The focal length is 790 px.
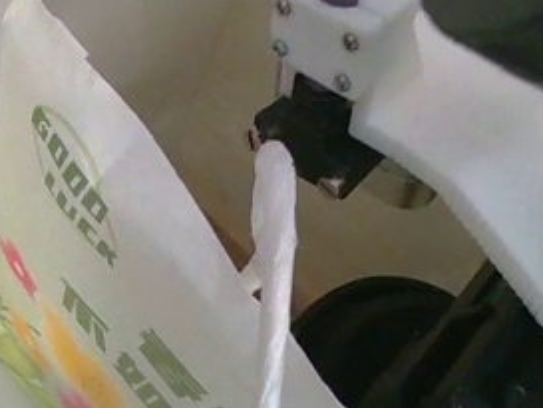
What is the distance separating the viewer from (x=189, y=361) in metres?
0.17

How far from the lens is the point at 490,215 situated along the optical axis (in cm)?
13.8

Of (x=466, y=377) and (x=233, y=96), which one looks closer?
(x=466, y=377)

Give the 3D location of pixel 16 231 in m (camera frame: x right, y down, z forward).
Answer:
(-0.069, 0.007, 0.211)

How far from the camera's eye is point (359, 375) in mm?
227

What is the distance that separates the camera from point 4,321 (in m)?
0.30

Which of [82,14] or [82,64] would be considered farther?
[82,14]

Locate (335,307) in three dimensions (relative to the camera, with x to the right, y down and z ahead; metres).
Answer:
(0.019, 0.032, 0.243)

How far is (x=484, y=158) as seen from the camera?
142 mm

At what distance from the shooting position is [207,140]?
0.34 m

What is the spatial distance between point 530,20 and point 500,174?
0.268ft

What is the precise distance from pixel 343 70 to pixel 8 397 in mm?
284

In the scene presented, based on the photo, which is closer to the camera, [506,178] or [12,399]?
[506,178]

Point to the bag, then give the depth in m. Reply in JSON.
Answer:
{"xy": [80, 285], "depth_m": 0.199}

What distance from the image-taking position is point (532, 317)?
14.2 cm

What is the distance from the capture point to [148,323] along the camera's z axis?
0.591 ft

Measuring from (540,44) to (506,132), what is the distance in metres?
0.08

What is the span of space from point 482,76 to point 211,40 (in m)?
0.15
